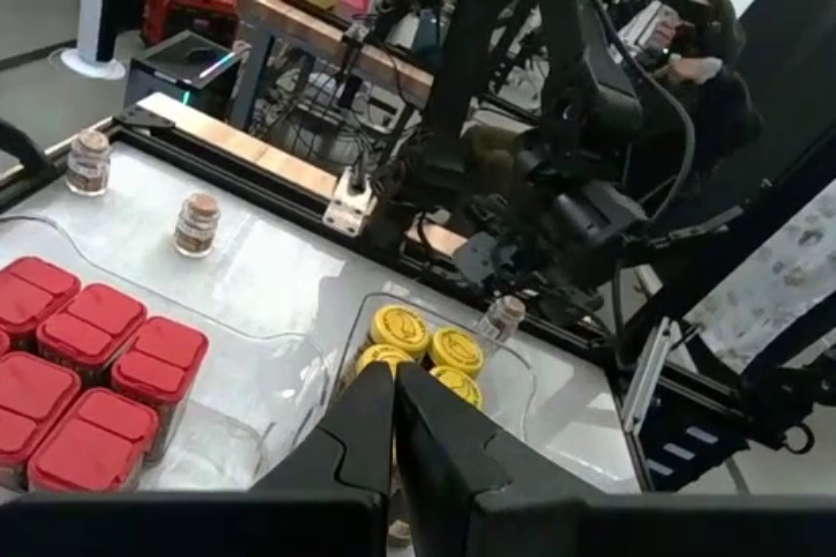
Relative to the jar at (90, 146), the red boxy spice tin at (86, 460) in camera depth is closer.
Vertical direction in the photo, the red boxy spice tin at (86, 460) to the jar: up.
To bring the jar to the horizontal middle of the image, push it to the right.
